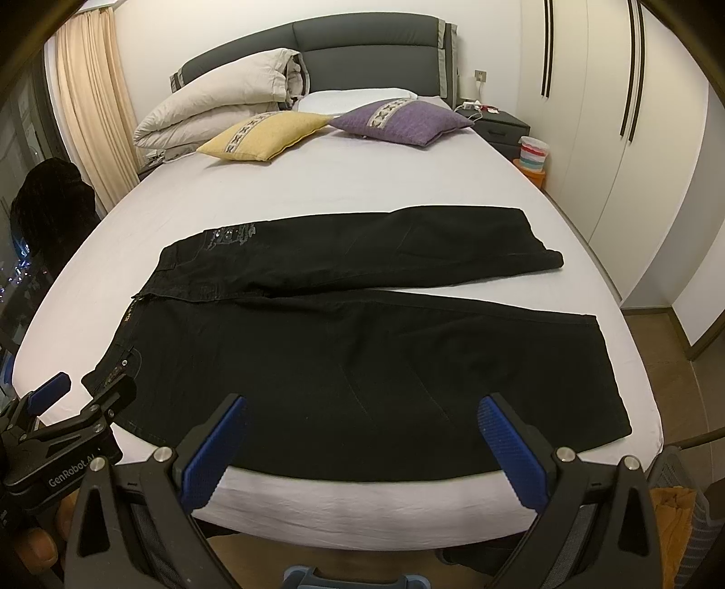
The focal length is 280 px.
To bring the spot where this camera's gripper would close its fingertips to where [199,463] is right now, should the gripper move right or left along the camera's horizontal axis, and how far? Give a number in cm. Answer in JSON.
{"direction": "left", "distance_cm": 5.1}

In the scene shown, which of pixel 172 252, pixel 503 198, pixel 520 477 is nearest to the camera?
pixel 520 477

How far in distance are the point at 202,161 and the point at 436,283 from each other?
1288 mm

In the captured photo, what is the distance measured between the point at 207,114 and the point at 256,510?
5.637 ft

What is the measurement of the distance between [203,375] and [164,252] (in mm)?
332

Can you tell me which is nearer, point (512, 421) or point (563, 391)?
point (512, 421)

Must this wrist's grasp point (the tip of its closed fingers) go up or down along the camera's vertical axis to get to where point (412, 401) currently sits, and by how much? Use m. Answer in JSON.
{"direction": "down", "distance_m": 0.049}

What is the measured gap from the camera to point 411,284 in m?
0.348

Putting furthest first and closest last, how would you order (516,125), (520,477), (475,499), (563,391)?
(516,125) > (563,391) > (475,499) > (520,477)

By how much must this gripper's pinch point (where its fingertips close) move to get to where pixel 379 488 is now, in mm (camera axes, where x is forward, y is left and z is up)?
(78, -15, -120)

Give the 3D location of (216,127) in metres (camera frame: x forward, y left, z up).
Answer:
(1.129, 0.798, 1.008)

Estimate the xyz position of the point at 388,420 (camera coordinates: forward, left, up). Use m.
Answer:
(0.239, -0.025, -0.101)

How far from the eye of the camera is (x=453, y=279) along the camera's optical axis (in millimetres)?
354

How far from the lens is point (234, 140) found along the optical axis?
0.800 meters

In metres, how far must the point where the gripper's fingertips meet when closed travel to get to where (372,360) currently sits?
0.151

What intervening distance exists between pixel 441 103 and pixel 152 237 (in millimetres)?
1610

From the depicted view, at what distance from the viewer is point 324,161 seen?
2.438 feet

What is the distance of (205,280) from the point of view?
1.226 ft

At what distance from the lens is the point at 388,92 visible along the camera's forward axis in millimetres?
1287

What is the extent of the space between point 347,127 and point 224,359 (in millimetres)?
962

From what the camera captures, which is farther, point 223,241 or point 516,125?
point 516,125

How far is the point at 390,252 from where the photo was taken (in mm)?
383

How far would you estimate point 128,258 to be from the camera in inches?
21.36

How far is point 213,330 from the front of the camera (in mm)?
315

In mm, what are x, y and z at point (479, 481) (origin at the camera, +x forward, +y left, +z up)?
(201, -109, -157)

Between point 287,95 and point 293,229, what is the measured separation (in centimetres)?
133.2

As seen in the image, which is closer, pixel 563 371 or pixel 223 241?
pixel 563 371
